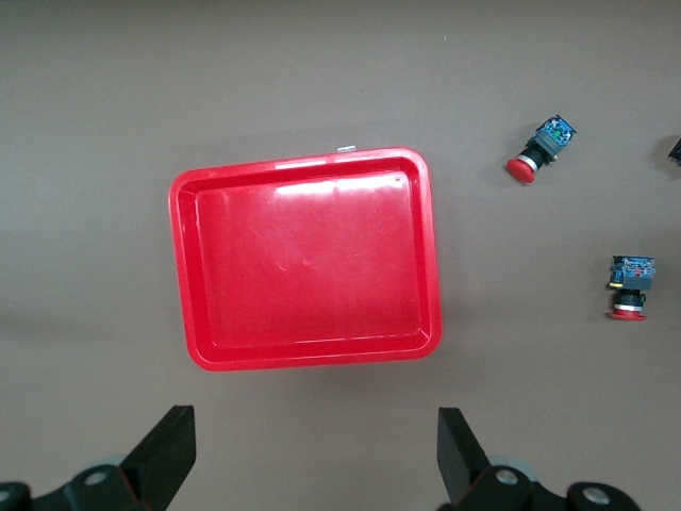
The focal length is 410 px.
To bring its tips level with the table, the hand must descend three hundred eighty-nine millimetres.
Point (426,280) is thirty-one millimetres above the table.
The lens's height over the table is five hundred forty-three millimetres.
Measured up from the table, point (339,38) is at zero millimetres.
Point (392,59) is zero millimetres above the table.
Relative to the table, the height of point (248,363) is thirty-two millimetres.
